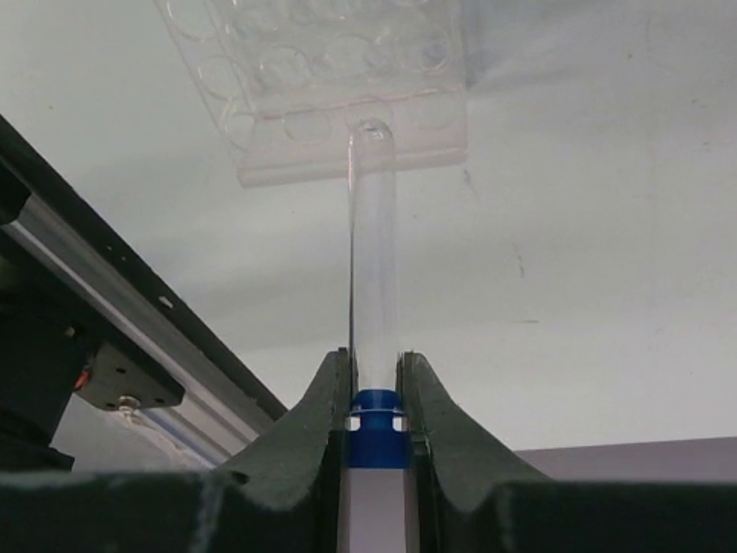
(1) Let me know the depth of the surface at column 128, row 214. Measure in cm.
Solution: 26.9 cm
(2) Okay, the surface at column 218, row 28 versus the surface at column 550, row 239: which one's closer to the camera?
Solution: the surface at column 218, row 28
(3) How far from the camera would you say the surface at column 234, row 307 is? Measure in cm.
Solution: 32.0 cm
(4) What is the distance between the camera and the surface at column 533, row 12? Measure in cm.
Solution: 17.9 cm
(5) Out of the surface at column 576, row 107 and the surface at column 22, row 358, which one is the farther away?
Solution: the surface at column 22, row 358
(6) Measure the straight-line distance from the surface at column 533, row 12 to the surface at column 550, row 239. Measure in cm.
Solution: 10.4 cm
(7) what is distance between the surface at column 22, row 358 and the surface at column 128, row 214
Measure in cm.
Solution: 9.7 cm
